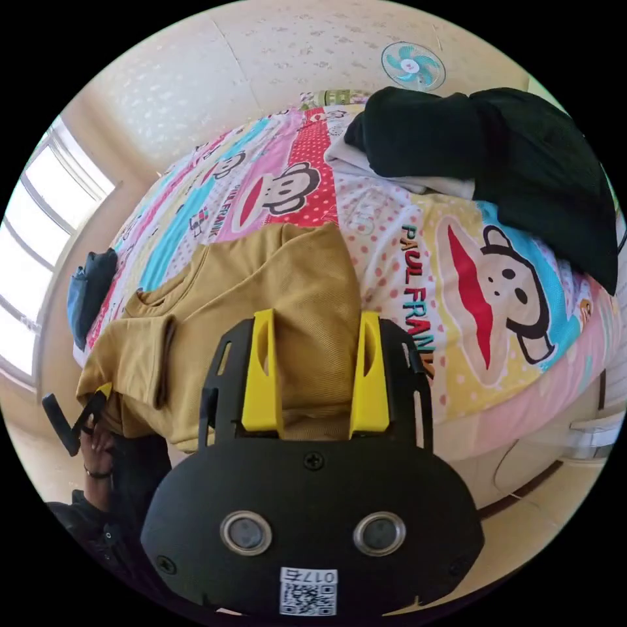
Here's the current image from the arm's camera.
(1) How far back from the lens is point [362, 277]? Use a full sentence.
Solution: Looking through the camera, point [362, 277] is about 177 mm away.
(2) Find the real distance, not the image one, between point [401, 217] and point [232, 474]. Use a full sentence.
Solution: Going straight from point [401, 217] to point [232, 474] covers 275 mm.
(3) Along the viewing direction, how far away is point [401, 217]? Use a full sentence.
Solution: In camera coordinates, point [401, 217] has a depth of 199 mm.
